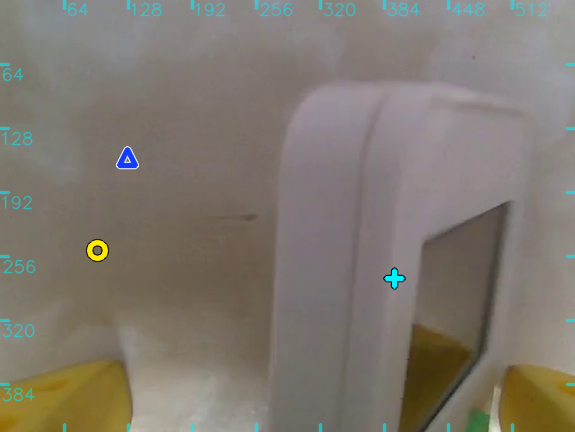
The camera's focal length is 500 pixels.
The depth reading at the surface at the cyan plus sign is 55 millimetres.
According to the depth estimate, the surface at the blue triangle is 85 millimetres from the camera.
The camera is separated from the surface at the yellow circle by 89 millimetres.
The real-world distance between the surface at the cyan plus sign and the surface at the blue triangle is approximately 53 millimetres.
